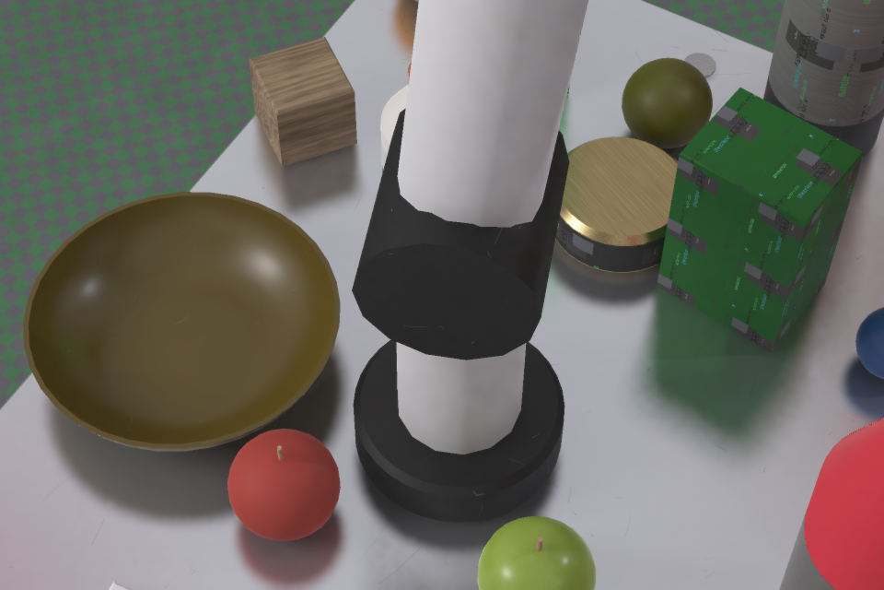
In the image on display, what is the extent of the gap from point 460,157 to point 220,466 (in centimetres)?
30.8

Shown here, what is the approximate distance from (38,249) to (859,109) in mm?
1379

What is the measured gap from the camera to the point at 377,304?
83.8cm

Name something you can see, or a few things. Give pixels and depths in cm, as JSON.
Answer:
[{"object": "coin", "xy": [702, 63], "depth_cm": 117.9}, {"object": "cube", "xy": [304, 101], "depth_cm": 109.1}]

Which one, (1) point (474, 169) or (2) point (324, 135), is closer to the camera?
(1) point (474, 169)

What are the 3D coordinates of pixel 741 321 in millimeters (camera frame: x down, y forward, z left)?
(15, 1041, -175)

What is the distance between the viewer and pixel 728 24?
247.6cm

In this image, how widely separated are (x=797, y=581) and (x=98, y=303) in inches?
17.67

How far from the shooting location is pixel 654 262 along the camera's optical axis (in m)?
1.073

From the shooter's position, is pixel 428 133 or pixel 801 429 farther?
pixel 801 429

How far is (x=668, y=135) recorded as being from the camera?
1.104 meters

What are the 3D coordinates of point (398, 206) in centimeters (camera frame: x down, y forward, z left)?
(-4.1, 81.7, 2.0)

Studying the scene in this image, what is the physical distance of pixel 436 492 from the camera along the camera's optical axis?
95.1 cm

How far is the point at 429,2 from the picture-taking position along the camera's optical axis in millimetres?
716

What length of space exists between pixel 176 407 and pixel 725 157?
338 millimetres

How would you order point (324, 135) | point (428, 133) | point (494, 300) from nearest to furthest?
point (428, 133) < point (494, 300) < point (324, 135)

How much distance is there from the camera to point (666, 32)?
1.198 m

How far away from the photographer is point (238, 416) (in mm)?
1005
